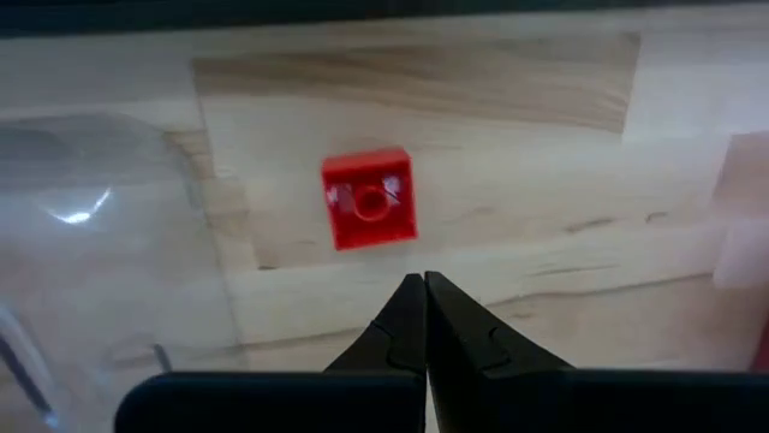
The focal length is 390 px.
Prompt: How broad is the red block?
Response: 3.1 cm

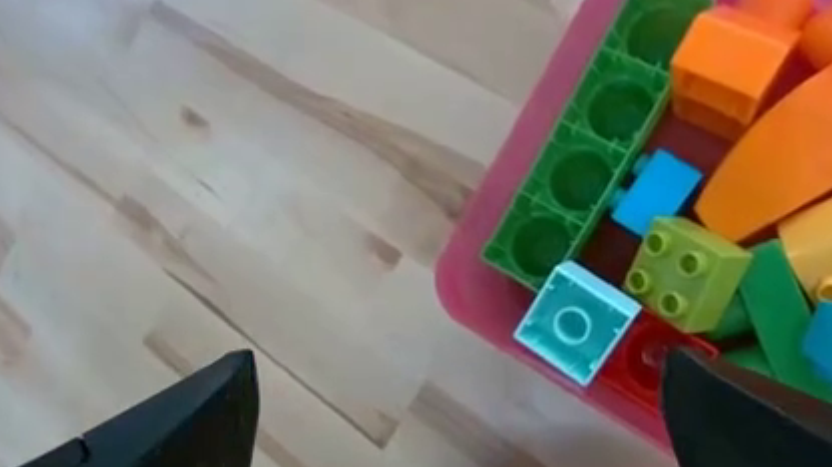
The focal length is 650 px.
Prompt: How broad is the light blue block located at (580, 315)?
Response: 3.1 cm

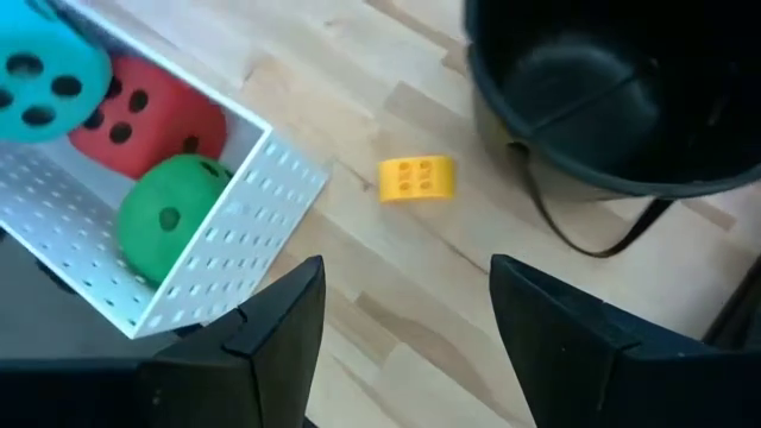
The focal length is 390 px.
Prompt: How broad is the small yellow block?
Response: 3.2 cm

